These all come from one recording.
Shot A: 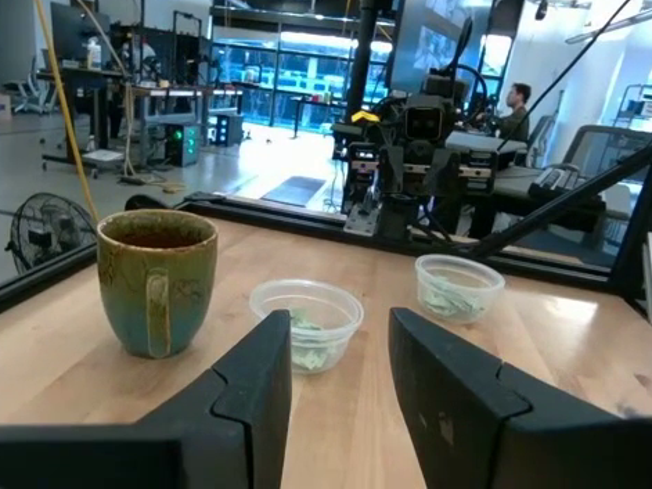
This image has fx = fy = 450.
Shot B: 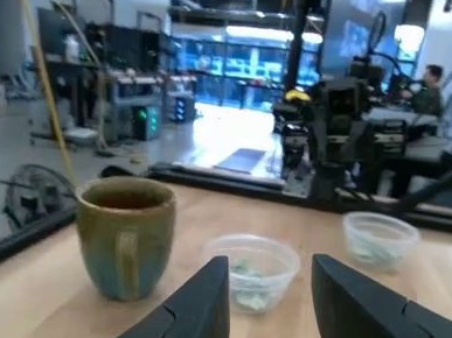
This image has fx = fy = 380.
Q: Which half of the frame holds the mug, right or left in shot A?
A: Left.
